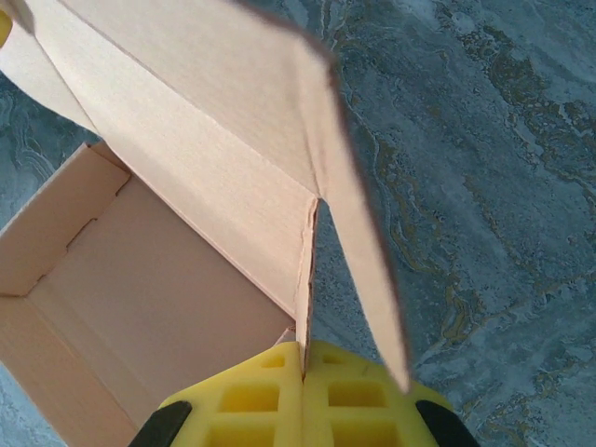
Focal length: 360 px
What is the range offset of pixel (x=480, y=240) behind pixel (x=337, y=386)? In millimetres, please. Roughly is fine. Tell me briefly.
About 131 mm further away.
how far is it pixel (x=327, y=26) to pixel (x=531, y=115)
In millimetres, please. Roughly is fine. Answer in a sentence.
My estimate is 140 mm.
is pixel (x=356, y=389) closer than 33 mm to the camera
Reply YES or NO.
NO
